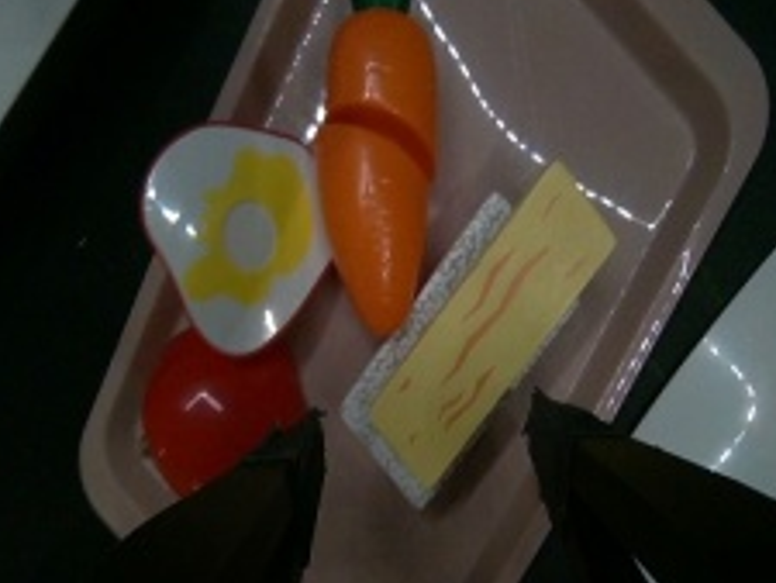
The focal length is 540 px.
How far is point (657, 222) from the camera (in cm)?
17.7
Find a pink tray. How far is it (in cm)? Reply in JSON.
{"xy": [701, 98], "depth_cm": 16.8}
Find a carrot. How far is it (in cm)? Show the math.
Location: (381, 150)
Edges: (315, 144), (436, 144)
Size in pixels = 436 − 315 = 121 px
Physical size ≈ 3.4 cm
Depth = focal length × physical size / size in pixels = 540 × 3.4 / 121 = 15.2 cm
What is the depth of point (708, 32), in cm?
16.3
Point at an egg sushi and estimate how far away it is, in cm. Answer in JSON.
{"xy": [481, 332], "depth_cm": 14.8}
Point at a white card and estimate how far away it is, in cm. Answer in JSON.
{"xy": [770, 357], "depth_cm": 17.8}
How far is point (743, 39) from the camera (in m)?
0.17
